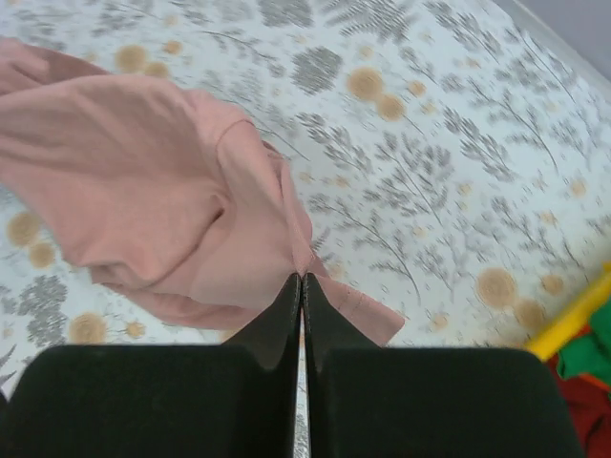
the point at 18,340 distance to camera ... 0.407 meters.
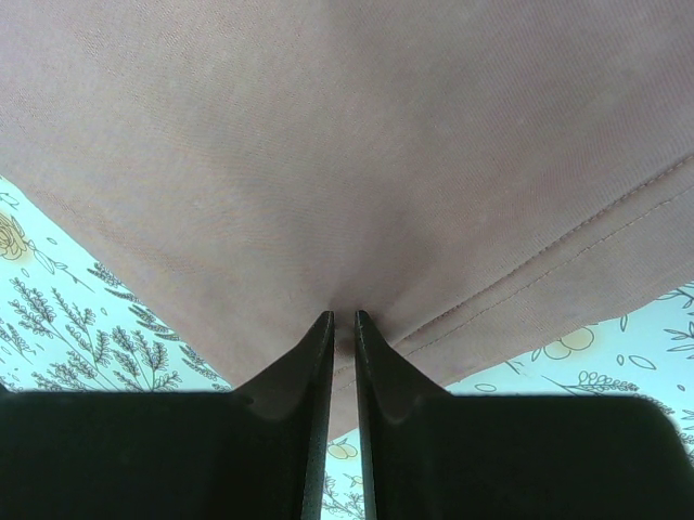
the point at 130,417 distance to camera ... 0.033 meters.
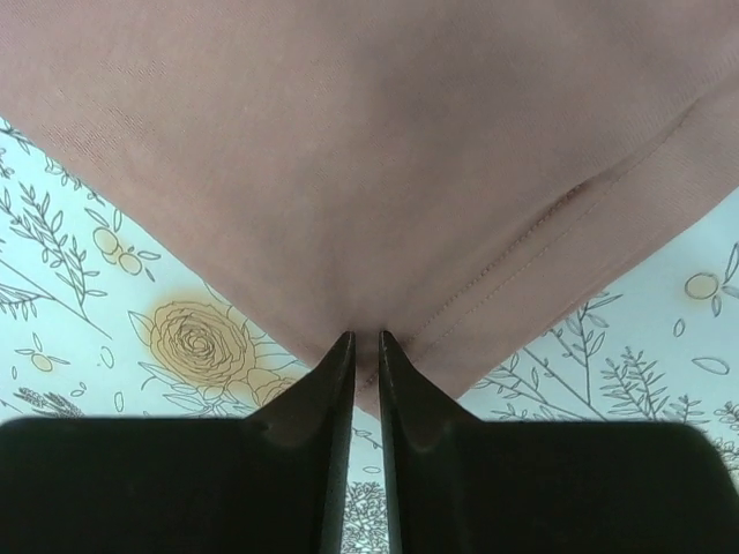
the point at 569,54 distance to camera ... 0.103 meters.
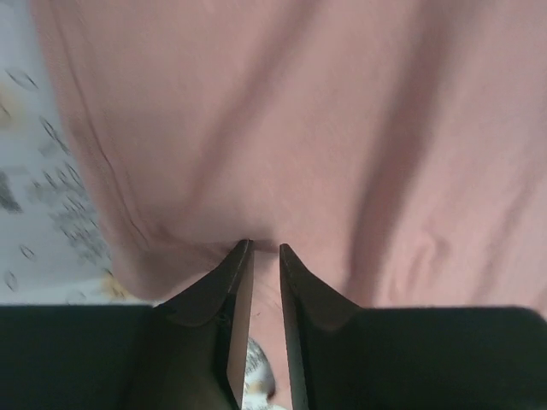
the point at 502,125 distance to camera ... 0.165 meters.
